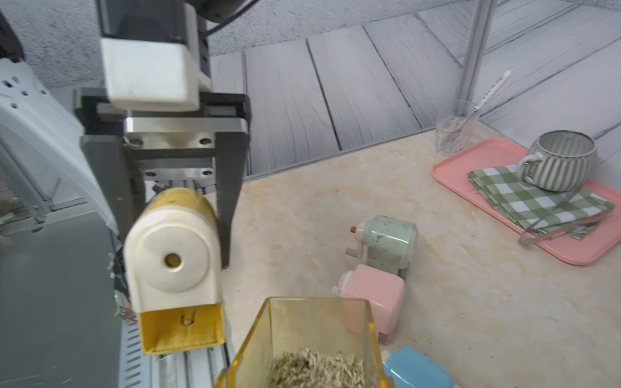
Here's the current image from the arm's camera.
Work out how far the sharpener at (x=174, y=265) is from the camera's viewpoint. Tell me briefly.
16.9 cm from the camera.
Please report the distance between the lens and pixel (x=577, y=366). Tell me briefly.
Looks like 35.8 cm.
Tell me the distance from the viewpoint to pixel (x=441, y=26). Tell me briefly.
About 76.0 cm.
